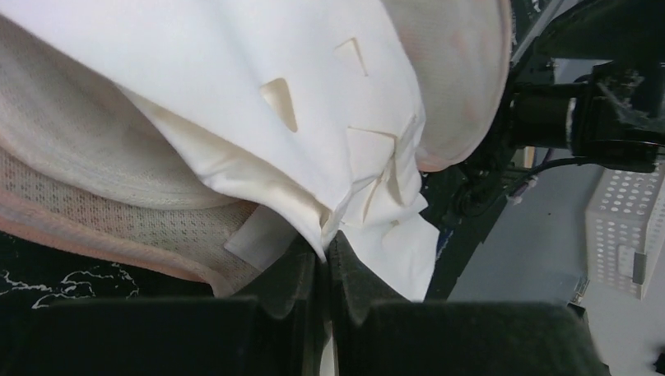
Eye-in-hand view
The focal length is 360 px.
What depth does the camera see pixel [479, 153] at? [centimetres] about 34.1 centimetres
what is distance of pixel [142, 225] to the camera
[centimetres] about 14.0 centimetres
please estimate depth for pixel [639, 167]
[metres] about 0.280 metres
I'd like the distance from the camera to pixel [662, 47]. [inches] about 5.9 inches
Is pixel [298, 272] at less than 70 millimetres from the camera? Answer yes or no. no
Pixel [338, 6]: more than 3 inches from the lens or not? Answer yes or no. yes
